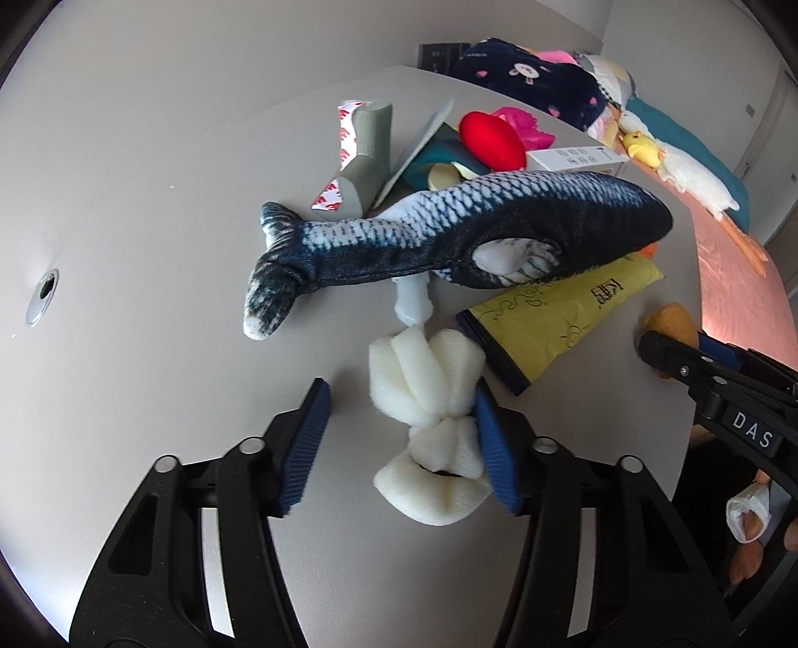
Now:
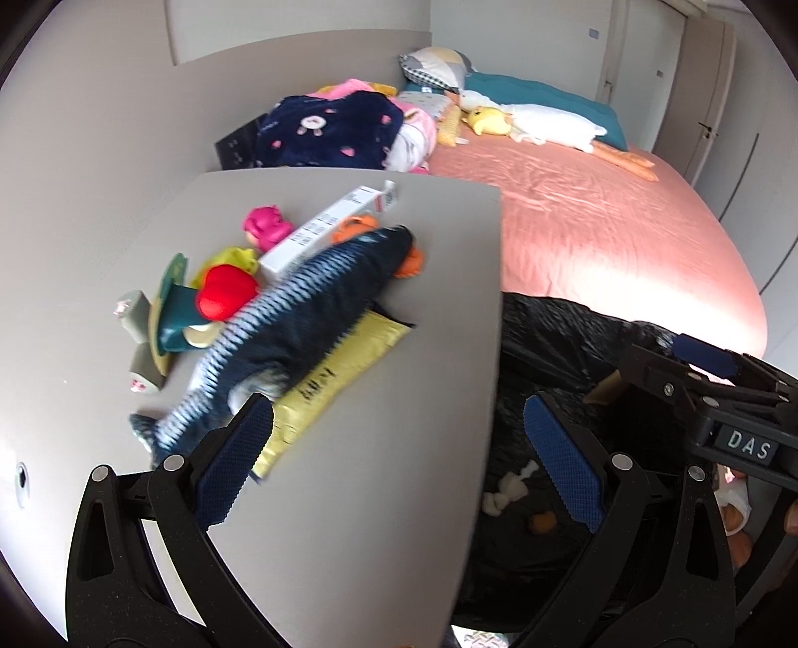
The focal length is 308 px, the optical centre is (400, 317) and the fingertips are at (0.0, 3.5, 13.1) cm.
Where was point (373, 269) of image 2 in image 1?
[653, 221]
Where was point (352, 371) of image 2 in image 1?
[629, 292]
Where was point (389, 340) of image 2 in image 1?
[652, 277]
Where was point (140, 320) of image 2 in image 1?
[378, 131]
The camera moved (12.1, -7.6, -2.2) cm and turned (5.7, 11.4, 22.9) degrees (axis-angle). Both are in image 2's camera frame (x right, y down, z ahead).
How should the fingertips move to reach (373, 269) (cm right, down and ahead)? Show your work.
In image 1: (653, 221)
Lens distortion: too large to triangulate
Estimated depth ~ 19.1 cm
Right of the camera = (x - centre x) * depth / focal length = (373 - 400) * 19.1 / 308 = -1.7 cm
Down from the camera = (y - centre y) * depth / focal length = (269 - 317) * 19.1 / 308 = -3.0 cm
From the fingertips = (right, down, depth) - fingertips = (-1.7, -3.0, 19.1) - (0.0, 3.5, 13.1) = (-1.7, -6.5, 6.0) cm
If I closed now, would that point be between the fingertips? no
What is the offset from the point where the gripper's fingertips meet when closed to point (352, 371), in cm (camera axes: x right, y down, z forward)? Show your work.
In image 1: (629, 292)
Lens distortion: too large to triangulate
Estimated depth ~ 19.0 cm
Right of the camera = (x - centre x) * depth / focal length = (352 - 400) * 19.0 / 308 = -3.0 cm
Down from the camera = (y - centre y) * depth / focal length = (371 - 317) * 19.0 / 308 = 3.3 cm
From the fingertips = (right, down, depth) - fingertips = (-3.0, 3.3, 19.0) - (0.0, 3.5, 13.1) = (-3.0, -0.2, 5.9) cm
If I closed now, would that point be between the fingertips? no
